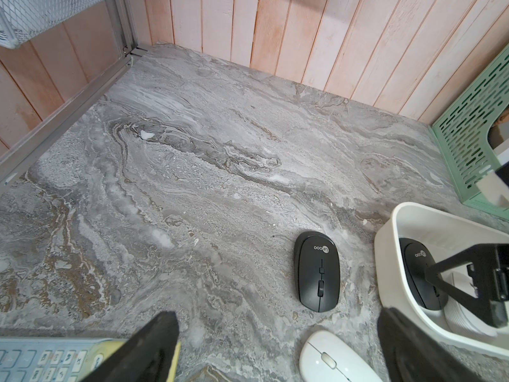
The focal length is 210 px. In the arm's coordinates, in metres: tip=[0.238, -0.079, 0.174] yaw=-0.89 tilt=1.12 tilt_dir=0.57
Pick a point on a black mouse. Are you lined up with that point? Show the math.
Black mouse: pixel (316, 253)
Where the gripper would land if lowered straight down: (240, 344)
Error right in the image ~ 0.082 m
Error up in the image ~ 0.090 m
Image right, in the arm's axes = (cos(yaw), sin(yaw)) = (cos(-0.89), sin(-0.89)) = (0.629, -0.777)
Image up, in the arm's axes = (-sin(yaw), cos(yaw)) = (0.777, 0.629)
Move = error right * image right + error up * image up = 0.082 * (0.629, -0.777) + 0.090 * (0.777, 0.629) = (0.122, -0.007) m
Target = tip + move = (0.238, -0.079) + (0.122, -0.007) = (0.360, -0.086) m
Length of the move = sqrt(0.122**2 + (-0.007)**2) = 0.122 m
Lined up (within 0.02 m)? 0.122 >= 0.02, so no
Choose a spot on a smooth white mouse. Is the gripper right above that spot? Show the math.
Smooth white mouse: pixel (331, 362)
Where the gripper would land if lowered straight down: (240, 344)
Error right in the image ~ 0.092 m
Error up in the image ~ -0.014 m
Image right, in the arm's axes = (cos(yaw), sin(yaw)) = (cos(-0.89), sin(-0.89)) = (0.629, -0.777)
Image up, in the arm's axes = (-sin(yaw), cos(yaw)) = (0.777, 0.629)
Move = error right * image right + error up * image up = 0.092 * (0.629, -0.777) + (-0.014) * (0.777, 0.629) = (0.047, -0.080) m
Target = tip + move = (0.238, -0.079) + (0.047, -0.080) = (0.285, -0.159) m
Length of the move = sqrt(0.047**2 + (-0.080)**2) = 0.093 m
Lined up (within 0.02 m)? 0.093 >= 0.02, so no
